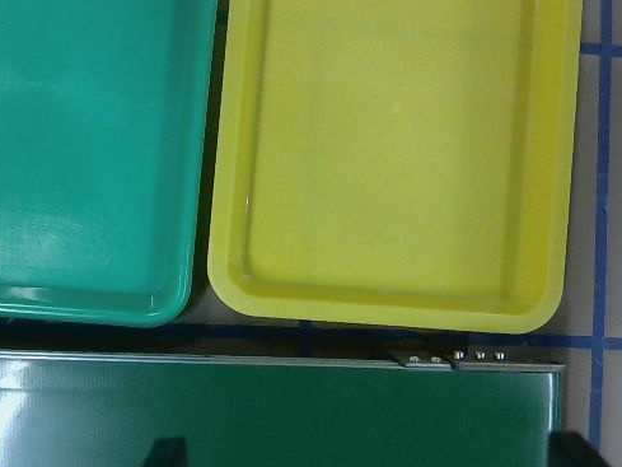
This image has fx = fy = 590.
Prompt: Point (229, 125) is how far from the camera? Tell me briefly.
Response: Roughly 420 mm.

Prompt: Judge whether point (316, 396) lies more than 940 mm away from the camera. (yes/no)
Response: no

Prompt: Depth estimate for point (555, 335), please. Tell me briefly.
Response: The camera is 468 mm from point (555, 335).

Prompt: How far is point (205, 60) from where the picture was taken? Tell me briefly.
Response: Roughly 423 mm.

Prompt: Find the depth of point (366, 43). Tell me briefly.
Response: Point (366, 43) sits about 457 mm away.

